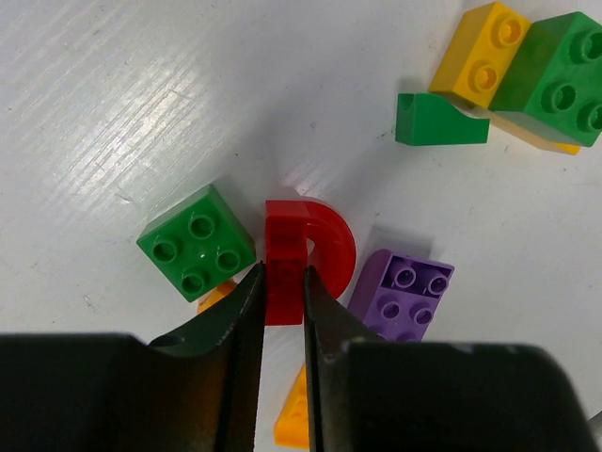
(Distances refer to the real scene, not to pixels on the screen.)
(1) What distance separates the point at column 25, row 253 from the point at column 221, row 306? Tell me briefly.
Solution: I get 10.0 centimetres.
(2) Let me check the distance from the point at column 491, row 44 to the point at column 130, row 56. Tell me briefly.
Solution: Around 12.6 centimetres.
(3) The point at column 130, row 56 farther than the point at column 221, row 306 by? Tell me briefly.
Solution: 2.8 centimetres, approximately.
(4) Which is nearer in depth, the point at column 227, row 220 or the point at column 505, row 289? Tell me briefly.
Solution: The point at column 227, row 220 is in front.
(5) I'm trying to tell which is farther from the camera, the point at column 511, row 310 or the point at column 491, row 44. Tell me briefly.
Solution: The point at column 511, row 310, by depth.
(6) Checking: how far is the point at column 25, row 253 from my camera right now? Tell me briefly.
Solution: The point at column 25, row 253 sits about 14.5 centimetres away.
